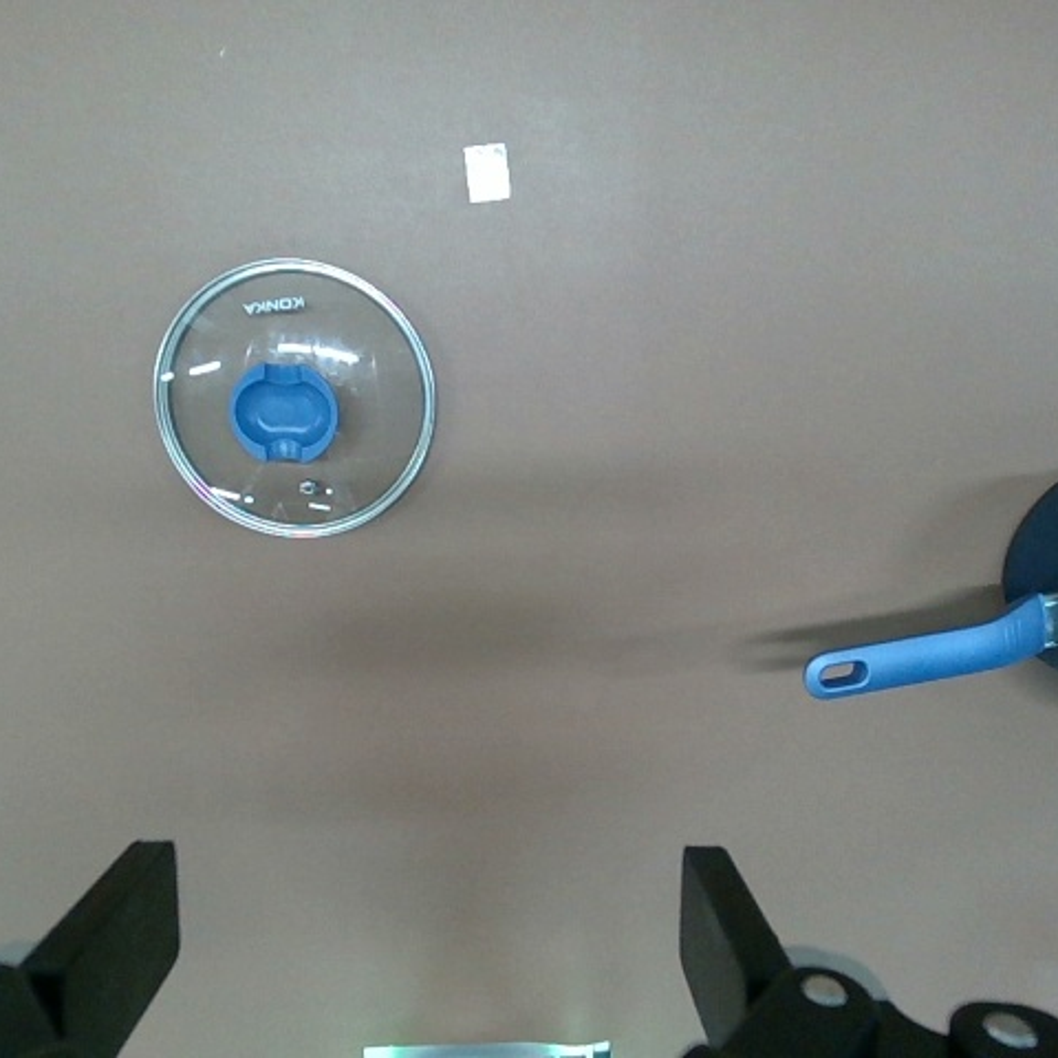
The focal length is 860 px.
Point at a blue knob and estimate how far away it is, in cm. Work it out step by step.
Position in the image: (283, 402)
Edges: (232, 413), (338, 413)
Size in pixels = 338 - 232 = 106 px
Physical size ~ 5.9 cm
Depth = focal length * physical size / size in pixels = 860 * 5.9 / 106 = 47.9 cm
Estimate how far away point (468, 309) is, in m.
0.520
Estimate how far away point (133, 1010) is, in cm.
13.3
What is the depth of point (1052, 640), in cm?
51.5
